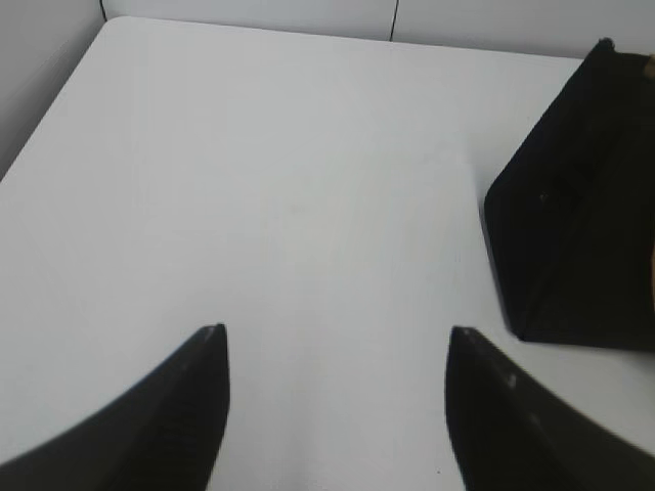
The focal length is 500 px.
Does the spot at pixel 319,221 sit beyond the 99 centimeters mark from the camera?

no

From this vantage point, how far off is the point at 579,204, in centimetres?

32.9 centimeters

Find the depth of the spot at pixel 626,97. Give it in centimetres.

31.0 centimeters

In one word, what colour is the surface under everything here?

White

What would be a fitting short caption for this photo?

Dark object on a white surface

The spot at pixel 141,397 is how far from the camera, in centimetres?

8.5 centimeters

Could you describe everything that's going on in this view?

A plain white surface fills most of the view, with a dark, angular object at the right that runs out of frame. A hint of orange shows at the far right edge. Two dark gripper fingers reach in from the bottom, with nothing between them but the bare surface.

